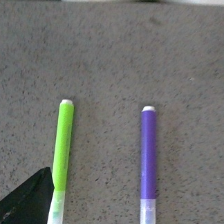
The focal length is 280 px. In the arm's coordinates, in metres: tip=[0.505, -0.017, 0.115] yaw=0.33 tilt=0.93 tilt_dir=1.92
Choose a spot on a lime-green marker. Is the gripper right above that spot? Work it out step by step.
Lime-green marker: pixel (61, 160)
Where the gripper would land: (144, 214)
Error right in the picture ≈ -0.087 m
Error up in the picture ≈ 0.052 m
Picture right, in the arm's axes = (cos(yaw), sin(yaw)) = (cos(0.33), sin(0.33)) = (0.946, 0.324)
Picture up, in the arm's axes = (-sin(yaw), cos(yaw)) = (-0.324, 0.946)
Move = error right × picture right + error up × picture up = -0.087 × (0.946, 0.324) + 0.052 × (-0.324, 0.946) = (-0.099, 0.021) m
Target = tip + move = (0.505, -0.017) + (-0.099, 0.021) = (0.406, 0.004) m
Distance to move = √((-0.099)² + 0.021²) = 0.101 m
Lined up (within 0.02 m)? 0.101 ≥ 0.02, so no
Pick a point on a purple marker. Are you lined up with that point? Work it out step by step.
Purple marker: pixel (149, 170)
Where the gripper would land: (144, 214)
Error right in the picture ≈ 0.004 m
Error up in the picture ≈ 0.043 m
Picture right, in the arm's axes = (cos(yaw), sin(yaw)) = (cos(0.33), sin(0.33)) = (0.946, 0.324)
Picture up, in the arm's axes = (-sin(yaw), cos(yaw)) = (-0.324, 0.946)
Move = error right × picture right + error up × picture up = 0.004 × (0.946, 0.324) + 0.043 × (-0.324, 0.946) = (-0.010, 0.042) m
Target = tip + move = (0.505, -0.017) + (-0.010, 0.042) = (0.495, 0.025) m
Distance to move = √((-0.010)² + 0.042²) = 0.043 m
Lined up (within 0.02 m)? 0.043 ≥ 0.02, so no
